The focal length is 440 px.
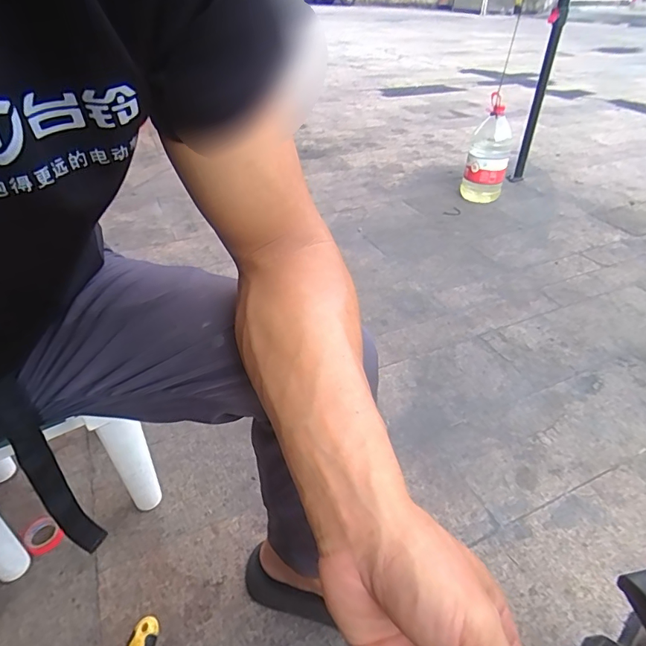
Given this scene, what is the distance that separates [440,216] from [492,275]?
0.387m

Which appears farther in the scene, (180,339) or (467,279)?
(467,279)

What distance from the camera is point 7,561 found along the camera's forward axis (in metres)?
0.608

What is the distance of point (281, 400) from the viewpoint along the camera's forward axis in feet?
0.894

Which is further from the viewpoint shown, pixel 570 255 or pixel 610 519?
pixel 570 255

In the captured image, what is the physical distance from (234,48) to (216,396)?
26.4 centimetres

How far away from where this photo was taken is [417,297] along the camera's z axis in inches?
48.02

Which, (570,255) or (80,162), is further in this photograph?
(570,255)

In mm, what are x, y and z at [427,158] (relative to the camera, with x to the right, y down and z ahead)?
(468, -735, 1974)

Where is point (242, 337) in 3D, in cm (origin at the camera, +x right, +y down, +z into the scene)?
(-5.6, 1.0, 30.9)

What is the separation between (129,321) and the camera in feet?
1.345

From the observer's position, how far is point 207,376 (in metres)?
0.383

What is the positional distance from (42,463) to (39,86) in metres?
0.396

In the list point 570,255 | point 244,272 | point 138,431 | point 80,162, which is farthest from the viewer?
point 570,255

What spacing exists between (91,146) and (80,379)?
270mm

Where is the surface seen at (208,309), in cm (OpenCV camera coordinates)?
(-10.2, -1.2, 39.1)

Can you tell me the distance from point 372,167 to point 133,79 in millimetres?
1800

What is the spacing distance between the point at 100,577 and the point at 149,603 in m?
0.085

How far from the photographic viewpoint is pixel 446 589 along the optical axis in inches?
7.53

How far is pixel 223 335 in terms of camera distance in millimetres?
376

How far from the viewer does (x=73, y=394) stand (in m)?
0.430

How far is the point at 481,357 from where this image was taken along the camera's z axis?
104.1 centimetres

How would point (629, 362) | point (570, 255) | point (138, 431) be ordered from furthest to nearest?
point (570, 255)
point (629, 362)
point (138, 431)
